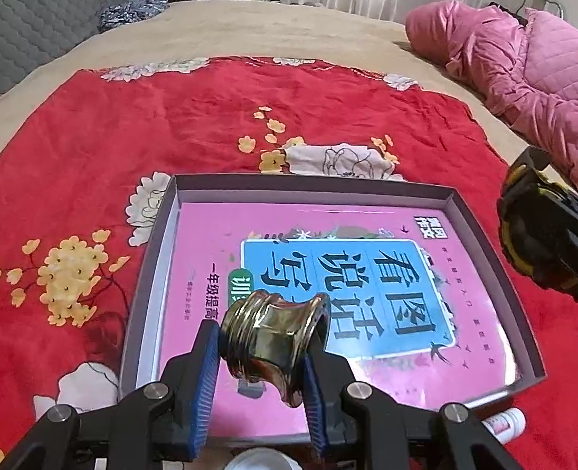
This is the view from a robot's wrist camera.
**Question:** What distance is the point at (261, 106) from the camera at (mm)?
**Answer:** 413 millimeters

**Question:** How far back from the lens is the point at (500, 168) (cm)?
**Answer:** 45.1 centimeters

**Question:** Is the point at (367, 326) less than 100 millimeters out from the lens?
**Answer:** no

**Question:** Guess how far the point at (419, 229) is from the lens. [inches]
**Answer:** 12.4 inches

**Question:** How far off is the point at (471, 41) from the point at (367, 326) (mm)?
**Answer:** 891 millimeters

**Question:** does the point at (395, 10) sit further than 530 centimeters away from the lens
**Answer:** no

